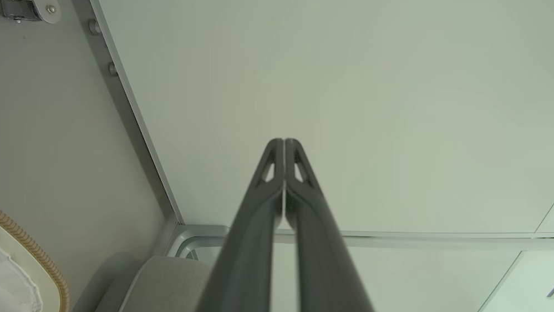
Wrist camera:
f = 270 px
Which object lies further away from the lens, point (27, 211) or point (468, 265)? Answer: Point (468, 265)
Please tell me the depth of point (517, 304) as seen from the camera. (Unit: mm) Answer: Roughly 1091 millimeters
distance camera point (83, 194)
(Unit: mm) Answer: Roughly 620 millimeters
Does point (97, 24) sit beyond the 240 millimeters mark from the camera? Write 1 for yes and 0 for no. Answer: 1
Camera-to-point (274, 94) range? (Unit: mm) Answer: Roughly 619 millimeters
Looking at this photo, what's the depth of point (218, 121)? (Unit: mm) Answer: Roughly 681 millimeters
